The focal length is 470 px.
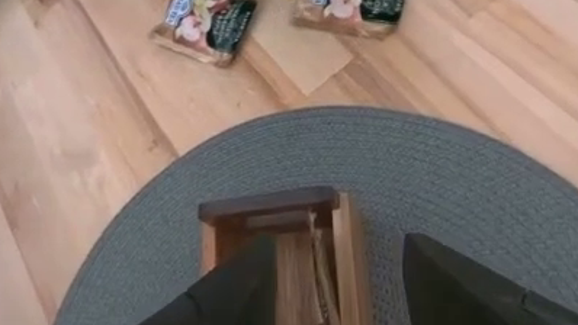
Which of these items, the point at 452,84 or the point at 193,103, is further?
the point at 193,103

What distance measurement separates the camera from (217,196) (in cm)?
30.7

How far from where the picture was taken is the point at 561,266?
233mm

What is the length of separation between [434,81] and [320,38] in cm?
8.5

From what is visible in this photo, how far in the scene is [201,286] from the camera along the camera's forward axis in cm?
7.6

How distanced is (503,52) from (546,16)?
34 millimetres

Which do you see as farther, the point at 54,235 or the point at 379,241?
the point at 54,235

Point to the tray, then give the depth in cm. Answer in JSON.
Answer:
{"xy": [275, 222], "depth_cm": 24.2}

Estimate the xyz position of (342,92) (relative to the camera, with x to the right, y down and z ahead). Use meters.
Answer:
(0.035, -0.046, 0.307)

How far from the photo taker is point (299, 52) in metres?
0.327

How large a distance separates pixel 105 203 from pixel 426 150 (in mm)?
222

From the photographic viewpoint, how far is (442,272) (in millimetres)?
83

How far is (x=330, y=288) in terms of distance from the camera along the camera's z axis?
0.709 ft

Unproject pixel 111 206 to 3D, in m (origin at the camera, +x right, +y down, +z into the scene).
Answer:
(-0.125, 0.031, 0.332)

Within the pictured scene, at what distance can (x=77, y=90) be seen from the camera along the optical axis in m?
0.379

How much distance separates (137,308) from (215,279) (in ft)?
0.809

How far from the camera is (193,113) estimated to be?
1.105 feet

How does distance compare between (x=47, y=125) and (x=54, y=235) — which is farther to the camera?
(x=47, y=125)
